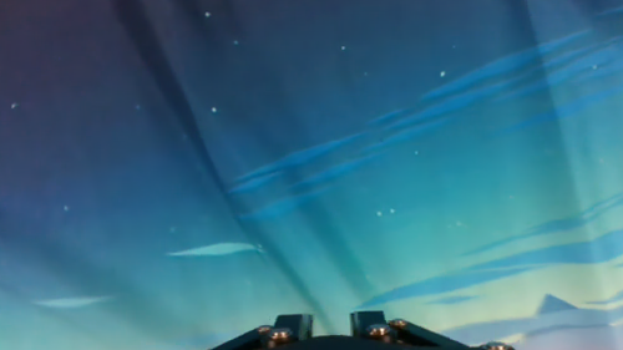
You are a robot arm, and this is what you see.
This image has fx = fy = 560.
**Question:** Point (601, 138): more than 20 cm from the lens or not?
**Answer:** yes

**Question:** Estimate the true distance between point (256, 39) and point (208, 99).
**Answer:** 4.7 cm

**Question:** Depth reading at point (459, 188)?
**Answer:** 34.8 cm

**Question:** What is the Euclidean distance between point (416, 64) and point (206, 197)?
**Answer:** 15.4 cm

